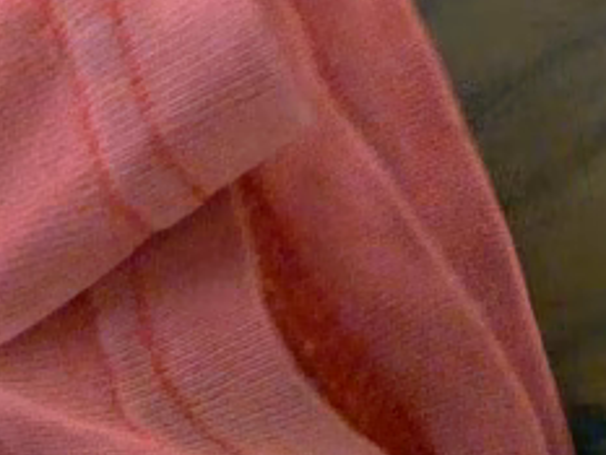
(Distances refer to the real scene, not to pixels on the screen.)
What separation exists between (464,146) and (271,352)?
32 millimetres

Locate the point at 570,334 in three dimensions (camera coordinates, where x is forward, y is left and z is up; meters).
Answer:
(0.102, -0.031, -0.012)

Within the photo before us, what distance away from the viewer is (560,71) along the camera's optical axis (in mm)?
100

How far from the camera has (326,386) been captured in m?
0.09

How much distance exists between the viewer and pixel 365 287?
9.4cm

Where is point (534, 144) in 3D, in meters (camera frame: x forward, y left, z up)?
(0.101, -0.027, 0.010)

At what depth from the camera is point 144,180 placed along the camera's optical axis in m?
0.09

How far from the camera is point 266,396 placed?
0.299ft

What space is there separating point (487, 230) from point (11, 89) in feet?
0.18

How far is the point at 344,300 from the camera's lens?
0.308ft

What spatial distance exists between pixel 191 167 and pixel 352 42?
25 millimetres

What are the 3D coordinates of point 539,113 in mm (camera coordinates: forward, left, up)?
(100, -27, 13)

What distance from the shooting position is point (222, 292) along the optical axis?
92 millimetres

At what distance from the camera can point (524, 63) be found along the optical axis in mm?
100

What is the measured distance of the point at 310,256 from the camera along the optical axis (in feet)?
0.31

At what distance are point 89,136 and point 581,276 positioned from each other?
5.8 cm

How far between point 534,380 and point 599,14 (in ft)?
0.14

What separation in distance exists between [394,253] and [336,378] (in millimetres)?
15
